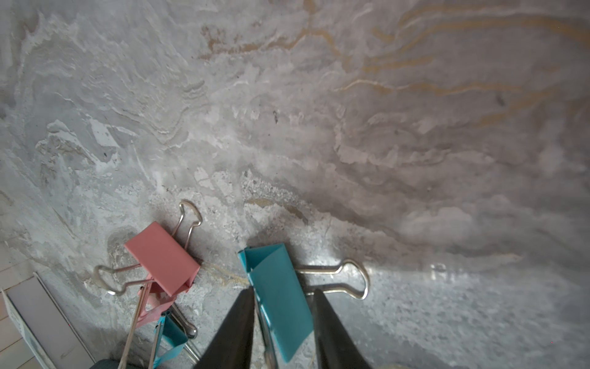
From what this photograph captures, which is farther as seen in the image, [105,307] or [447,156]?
[105,307]

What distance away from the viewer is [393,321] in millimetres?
101

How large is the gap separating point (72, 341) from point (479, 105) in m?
0.634

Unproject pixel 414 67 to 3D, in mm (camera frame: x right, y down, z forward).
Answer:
(46, -37, 72)

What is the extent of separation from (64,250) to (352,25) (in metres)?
0.426

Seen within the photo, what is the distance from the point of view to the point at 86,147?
0.613 feet

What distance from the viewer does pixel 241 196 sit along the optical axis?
12.2cm

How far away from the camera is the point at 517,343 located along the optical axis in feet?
0.264

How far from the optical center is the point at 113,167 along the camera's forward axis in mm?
175

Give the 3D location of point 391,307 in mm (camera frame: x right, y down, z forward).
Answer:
(52, 56, 100)

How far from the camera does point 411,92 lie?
0.074 meters

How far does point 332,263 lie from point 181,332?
6.78 inches

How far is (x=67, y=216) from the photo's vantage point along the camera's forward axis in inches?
9.92

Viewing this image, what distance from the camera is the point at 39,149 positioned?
235mm

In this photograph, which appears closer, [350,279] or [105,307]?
[350,279]

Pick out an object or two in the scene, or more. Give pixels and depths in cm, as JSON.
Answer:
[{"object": "outer teal clip", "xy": [277, 307], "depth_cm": 10.4}]

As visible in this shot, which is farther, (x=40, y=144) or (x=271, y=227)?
(x=40, y=144)

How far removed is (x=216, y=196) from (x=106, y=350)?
0.405 meters
